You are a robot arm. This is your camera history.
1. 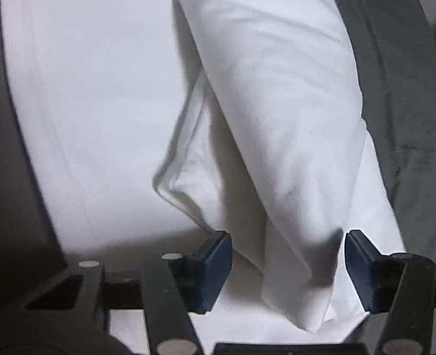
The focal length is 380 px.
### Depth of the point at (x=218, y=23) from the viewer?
The point at (x=218, y=23) sits about 155 mm away.

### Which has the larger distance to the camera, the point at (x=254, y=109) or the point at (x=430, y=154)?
The point at (x=430, y=154) is the farther one.

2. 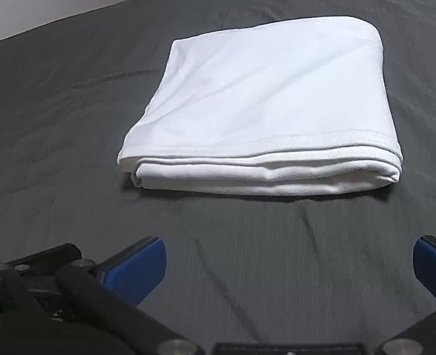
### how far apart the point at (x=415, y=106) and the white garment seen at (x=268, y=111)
I get 139 mm.

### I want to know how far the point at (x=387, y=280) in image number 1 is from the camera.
Estimated at 95 mm.

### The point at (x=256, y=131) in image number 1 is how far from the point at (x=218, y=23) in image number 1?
About 50 mm apart.

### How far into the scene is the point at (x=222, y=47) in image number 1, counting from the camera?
Maybe 155 mm.

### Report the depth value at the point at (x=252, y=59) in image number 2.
I'd estimate 329 mm.

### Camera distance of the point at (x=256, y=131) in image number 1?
It's 149 mm away.

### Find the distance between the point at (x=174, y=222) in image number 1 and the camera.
163 mm from the camera.

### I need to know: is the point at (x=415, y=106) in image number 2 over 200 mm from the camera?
yes

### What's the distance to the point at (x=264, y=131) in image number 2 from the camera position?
Estimated at 273 mm.

